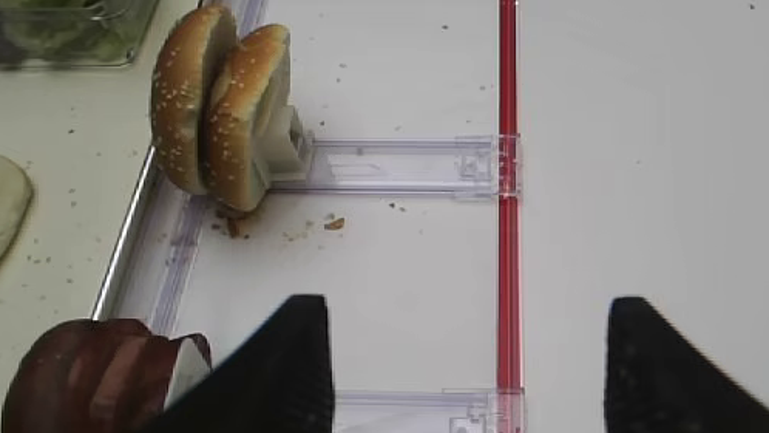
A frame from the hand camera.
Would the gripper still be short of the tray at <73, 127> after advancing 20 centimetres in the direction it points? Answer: Yes
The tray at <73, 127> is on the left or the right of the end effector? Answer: Left
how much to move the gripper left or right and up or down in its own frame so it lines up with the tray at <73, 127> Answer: Left 21.7 centimetres and down 7.0 centimetres
